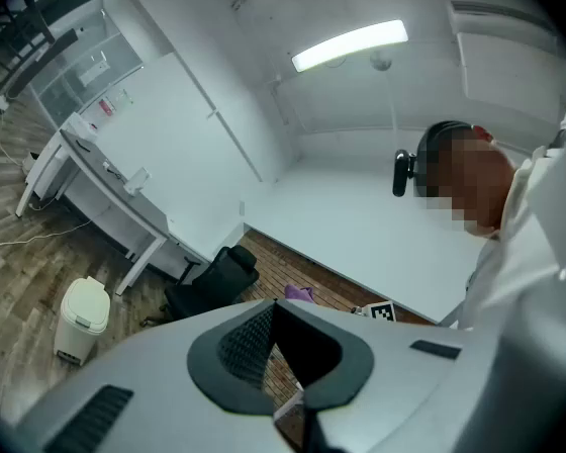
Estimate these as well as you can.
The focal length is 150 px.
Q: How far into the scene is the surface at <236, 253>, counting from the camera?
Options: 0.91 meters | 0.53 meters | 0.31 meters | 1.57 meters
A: 1.57 meters
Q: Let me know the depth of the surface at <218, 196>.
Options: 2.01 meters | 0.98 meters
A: 2.01 meters
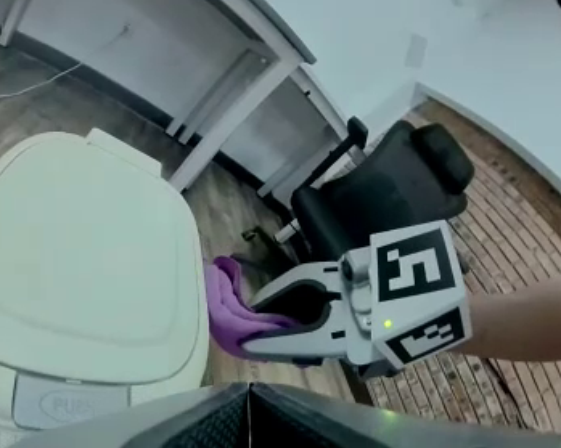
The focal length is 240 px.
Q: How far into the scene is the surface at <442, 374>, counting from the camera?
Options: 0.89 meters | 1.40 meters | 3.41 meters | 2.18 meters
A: 0.89 meters
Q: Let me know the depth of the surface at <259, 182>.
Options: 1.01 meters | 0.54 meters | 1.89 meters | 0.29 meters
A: 1.89 meters
